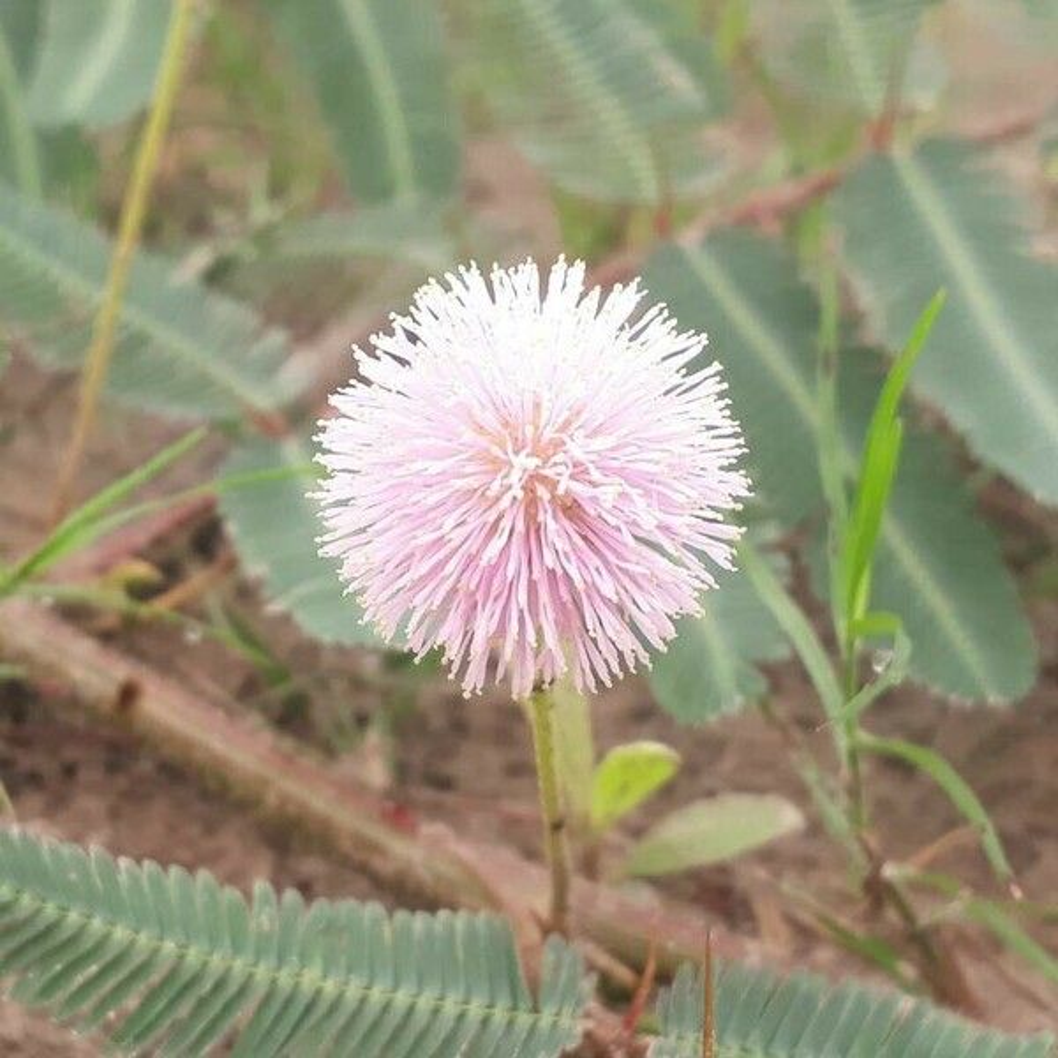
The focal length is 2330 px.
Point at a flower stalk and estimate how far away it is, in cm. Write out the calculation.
Location: (551, 806)
Endpoints: (540, 690), (563, 933)
Size in the image = sqrt((563 - 540)^2 + (933 - 690)^2) = 244 px
True size ≈ 1.1 cm
Depth = focal length * true size / size in the image = 2330 * 1.1 / 244 = 10.5 cm
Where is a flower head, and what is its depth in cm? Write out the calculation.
Location: (531, 476)
Endpoints: (499, 678), (563, 261)
Size in the image = sqrt((563 - 499)^2 + (678 - 261)^2) = 422 px
True size ≈ 1.7 cm
Depth = focal length * true size / size in the image = 2330 * 1.7 / 422 = 9.4 cm
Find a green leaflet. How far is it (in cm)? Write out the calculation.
Location: (787, 475)
Endpoints: (695, 249), (1020, 693)
Size in the image = sqrt((1020 - 695)^2 + (693 - 249)^2) = 550 px
True size ≈ 3.0 cm
Depth = focal length * true size / size in the image = 2330 * 3.0 / 550 = 12.7 cm
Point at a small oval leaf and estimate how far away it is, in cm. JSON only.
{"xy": [713, 833], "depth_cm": 12.2}
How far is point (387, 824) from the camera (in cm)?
12.2
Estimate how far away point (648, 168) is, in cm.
14.4
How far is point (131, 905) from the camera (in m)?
0.099
